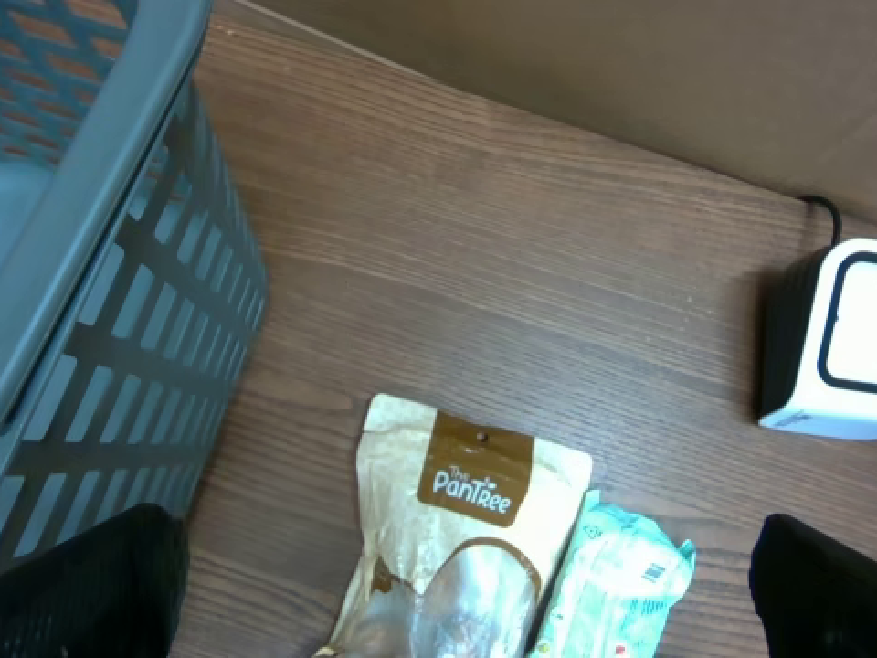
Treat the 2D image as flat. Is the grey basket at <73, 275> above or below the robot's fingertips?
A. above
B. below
A
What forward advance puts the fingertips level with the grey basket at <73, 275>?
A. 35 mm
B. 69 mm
B
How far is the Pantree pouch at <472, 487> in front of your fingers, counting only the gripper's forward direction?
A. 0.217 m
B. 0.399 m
A
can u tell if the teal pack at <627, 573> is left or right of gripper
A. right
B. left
A
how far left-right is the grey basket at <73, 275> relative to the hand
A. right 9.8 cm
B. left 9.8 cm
B
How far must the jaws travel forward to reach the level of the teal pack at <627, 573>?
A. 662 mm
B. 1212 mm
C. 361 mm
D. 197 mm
D
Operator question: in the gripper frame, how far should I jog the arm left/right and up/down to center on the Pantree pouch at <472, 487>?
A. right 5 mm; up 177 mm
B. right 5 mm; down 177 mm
B
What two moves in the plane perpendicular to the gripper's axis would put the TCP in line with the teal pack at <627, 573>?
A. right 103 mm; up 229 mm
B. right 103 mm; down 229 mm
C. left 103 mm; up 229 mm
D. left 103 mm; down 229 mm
B
